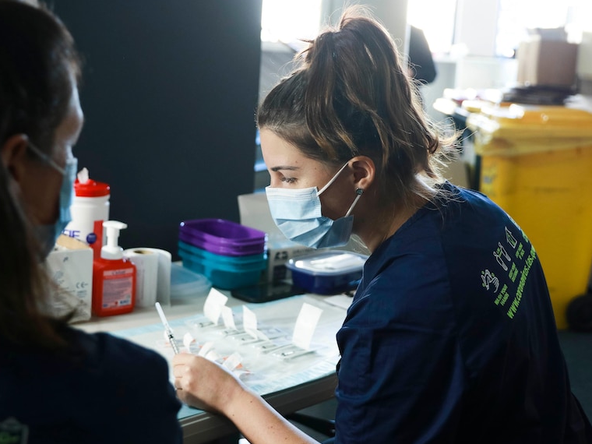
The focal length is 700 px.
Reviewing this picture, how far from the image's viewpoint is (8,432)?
2.05 ft

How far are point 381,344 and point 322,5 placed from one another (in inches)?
78.1

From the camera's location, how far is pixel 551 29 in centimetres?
395

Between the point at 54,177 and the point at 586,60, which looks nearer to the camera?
the point at 54,177

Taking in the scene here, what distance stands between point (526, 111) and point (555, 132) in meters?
0.17

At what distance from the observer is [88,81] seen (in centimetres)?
175

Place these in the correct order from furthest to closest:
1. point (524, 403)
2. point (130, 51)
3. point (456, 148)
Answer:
point (130, 51) → point (456, 148) → point (524, 403)

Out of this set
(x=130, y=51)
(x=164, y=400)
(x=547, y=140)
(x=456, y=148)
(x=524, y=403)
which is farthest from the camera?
(x=547, y=140)

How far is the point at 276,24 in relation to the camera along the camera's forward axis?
301cm

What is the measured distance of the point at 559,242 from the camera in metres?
3.44

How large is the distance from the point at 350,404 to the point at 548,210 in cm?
263

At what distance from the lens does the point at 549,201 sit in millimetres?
3366

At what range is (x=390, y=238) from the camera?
1.16 m

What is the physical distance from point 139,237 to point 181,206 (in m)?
0.16

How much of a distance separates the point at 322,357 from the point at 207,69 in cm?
97

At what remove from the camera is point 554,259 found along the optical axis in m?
3.47

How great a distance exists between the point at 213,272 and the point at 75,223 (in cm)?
35

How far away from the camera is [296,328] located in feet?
4.63

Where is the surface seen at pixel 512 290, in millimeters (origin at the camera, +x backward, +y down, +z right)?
(-1132, 109, 348)

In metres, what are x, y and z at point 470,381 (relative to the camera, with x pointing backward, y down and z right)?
(-1.01, 0.23, 0.25)

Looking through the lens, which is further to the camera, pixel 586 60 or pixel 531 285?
pixel 586 60

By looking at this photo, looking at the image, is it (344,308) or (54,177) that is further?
(344,308)

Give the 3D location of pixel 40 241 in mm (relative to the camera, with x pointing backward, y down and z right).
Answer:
(-714, 20, -260)
